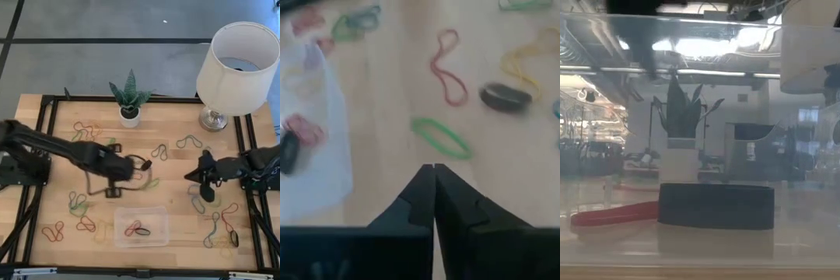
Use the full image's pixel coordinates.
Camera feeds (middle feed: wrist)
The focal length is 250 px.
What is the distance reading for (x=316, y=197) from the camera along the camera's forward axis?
28.0 cm

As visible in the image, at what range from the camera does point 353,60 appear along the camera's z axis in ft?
1.338

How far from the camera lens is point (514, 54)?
1.093 ft

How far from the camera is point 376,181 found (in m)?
0.277

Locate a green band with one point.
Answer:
(441,138)

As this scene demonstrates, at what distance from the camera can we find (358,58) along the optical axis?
407 mm

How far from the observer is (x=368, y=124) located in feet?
1.069

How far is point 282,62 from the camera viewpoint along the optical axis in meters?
0.457

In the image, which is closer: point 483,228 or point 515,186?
point 483,228

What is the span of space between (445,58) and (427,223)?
32.9 centimetres

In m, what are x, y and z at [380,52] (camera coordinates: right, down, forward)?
(-0.063, -0.140, 0.403)

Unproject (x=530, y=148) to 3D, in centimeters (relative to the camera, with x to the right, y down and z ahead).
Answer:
(11.0, 0.9, 25.8)

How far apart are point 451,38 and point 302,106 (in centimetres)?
24.7

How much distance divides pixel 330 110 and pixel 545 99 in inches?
10.85

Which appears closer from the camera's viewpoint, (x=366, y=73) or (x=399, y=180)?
(x=399, y=180)

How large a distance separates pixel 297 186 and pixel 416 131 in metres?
0.156

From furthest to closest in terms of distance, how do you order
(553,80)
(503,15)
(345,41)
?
(345,41), (503,15), (553,80)

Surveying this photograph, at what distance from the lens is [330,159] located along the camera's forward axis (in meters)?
0.306
